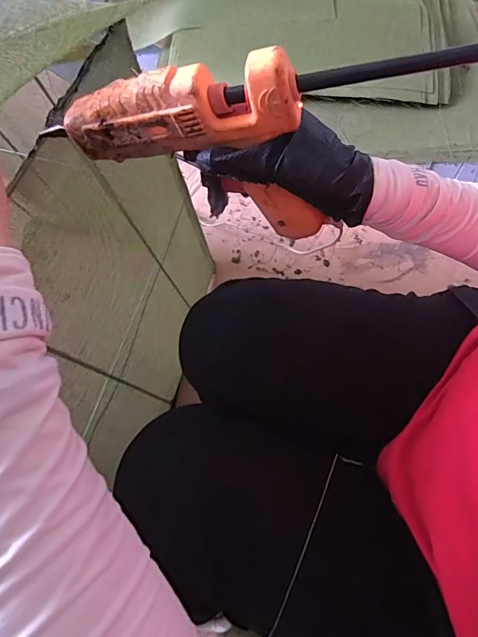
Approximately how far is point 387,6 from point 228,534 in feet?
3.914

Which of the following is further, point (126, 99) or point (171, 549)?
point (171, 549)

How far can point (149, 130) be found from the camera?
10.58 inches

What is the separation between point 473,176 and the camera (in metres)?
0.871

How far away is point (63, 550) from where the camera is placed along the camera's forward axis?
175mm

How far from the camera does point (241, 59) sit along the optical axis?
38.06 inches

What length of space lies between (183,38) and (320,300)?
0.901 meters

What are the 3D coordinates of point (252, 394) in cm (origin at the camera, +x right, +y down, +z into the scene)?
(1.7, 6.4, 43.0)

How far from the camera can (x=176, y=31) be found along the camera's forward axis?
3.212 feet

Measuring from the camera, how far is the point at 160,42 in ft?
3.400

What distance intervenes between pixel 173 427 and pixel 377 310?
22.5cm

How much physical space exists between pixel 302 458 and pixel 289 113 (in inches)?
11.87

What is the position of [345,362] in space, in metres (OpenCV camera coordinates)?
(0.111, 0.039, 0.448)

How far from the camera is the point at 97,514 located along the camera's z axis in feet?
0.623

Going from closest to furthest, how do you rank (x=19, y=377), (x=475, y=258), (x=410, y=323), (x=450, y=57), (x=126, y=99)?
(x=19, y=377) → (x=450, y=57) → (x=126, y=99) → (x=475, y=258) → (x=410, y=323)

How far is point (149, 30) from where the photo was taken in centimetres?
103.3

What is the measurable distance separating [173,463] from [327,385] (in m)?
0.156

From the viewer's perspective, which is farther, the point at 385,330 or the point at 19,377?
the point at 385,330

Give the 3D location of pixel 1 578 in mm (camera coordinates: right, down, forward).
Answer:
(-71, 75, 167)

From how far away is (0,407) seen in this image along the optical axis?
0.169m

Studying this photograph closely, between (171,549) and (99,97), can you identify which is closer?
(99,97)

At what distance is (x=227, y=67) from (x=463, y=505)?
1.051 m

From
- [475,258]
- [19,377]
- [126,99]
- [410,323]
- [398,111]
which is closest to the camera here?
[19,377]
